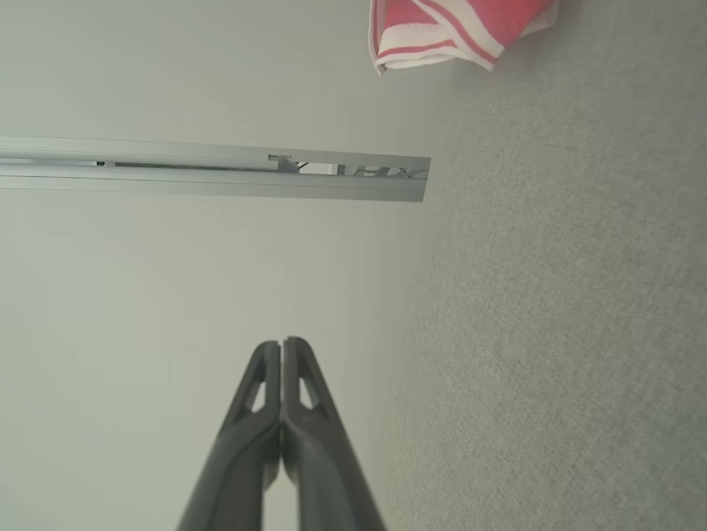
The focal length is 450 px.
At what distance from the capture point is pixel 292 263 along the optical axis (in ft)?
2.370

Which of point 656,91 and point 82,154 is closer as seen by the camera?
point 656,91

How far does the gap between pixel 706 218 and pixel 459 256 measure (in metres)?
0.188

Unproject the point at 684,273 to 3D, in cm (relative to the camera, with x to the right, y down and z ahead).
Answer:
(10.2, 0.3, 15.5)

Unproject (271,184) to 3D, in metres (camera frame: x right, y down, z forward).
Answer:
(-0.124, -0.123, 0.674)

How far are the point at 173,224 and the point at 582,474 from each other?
0.623 meters

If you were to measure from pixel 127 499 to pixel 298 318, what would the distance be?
55.3 centimetres

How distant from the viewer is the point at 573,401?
20.3cm

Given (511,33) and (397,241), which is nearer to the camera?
(511,33)

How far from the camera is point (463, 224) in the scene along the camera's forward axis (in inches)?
13.15

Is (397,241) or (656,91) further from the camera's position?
(397,241)

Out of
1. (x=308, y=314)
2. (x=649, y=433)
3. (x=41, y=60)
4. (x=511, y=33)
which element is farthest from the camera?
(x=308, y=314)

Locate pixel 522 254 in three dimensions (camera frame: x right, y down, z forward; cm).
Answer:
(8.8, -0.6, 25.2)

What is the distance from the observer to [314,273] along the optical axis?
73.3 centimetres

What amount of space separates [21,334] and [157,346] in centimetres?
24.1

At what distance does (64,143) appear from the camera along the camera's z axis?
60.2 cm

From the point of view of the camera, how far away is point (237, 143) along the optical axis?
0.648 meters

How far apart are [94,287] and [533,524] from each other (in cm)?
69.7

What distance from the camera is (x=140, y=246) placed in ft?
2.207

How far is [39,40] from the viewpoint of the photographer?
1.800 feet

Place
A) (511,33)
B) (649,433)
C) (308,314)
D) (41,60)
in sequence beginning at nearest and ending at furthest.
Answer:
(649,433), (511,33), (41,60), (308,314)

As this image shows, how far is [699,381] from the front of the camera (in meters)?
0.147

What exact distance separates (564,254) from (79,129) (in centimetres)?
65.5
